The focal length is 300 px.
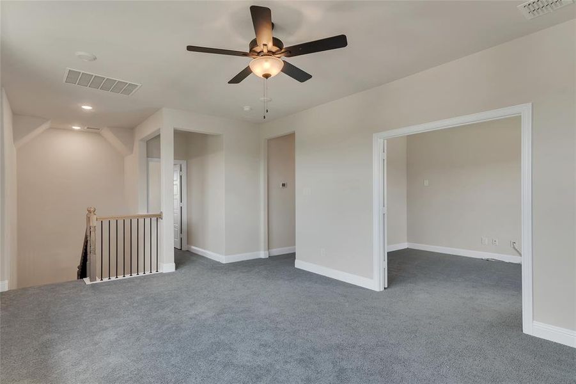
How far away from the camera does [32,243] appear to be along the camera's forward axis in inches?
250

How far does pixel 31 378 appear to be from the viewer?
7.06ft

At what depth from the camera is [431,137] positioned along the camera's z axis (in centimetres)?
678

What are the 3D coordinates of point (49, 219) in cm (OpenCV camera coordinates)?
(-514, 59, 655)

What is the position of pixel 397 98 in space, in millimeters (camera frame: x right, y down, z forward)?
(1385, -1179, 3852)

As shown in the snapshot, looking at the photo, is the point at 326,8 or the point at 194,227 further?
the point at 194,227

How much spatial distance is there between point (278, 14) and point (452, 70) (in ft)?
6.80

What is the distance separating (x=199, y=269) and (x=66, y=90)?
10.8ft

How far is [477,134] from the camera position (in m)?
6.10

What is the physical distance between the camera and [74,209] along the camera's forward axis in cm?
684

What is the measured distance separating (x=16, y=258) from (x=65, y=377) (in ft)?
17.7

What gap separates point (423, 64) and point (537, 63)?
1.01 meters

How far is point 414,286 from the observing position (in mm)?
4254

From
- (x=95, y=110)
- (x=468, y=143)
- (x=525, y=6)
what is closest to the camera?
(x=525, y=6)

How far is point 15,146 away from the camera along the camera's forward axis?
18.1 feet

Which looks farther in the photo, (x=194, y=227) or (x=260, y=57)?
(x=194, y=227)

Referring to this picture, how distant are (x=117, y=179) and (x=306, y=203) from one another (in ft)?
16.3

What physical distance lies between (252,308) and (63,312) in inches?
81.4

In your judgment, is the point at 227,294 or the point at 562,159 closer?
the point at 562,159

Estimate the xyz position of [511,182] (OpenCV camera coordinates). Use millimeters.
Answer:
(4173, -173, 5684)

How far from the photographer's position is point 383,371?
2.21 m

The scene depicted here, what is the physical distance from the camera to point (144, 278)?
4.72 metres

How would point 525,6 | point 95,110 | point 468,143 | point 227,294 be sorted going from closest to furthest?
1. point 525,6
2. point 227,294
3. point 95,110
4. point 468,143
